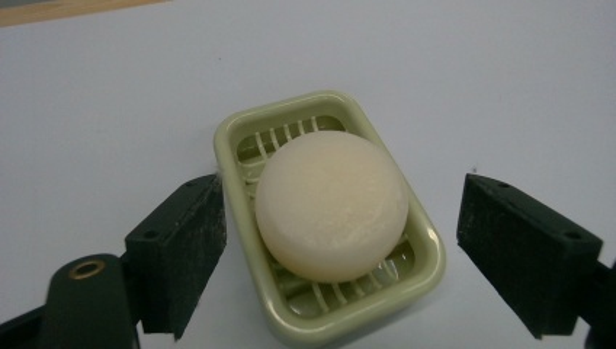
I need the 3D location of the cream-white ball in the camera's coordinate frame (x right, y down, z forward). What is it in inches?

[0.0, 0.9, 5.0]

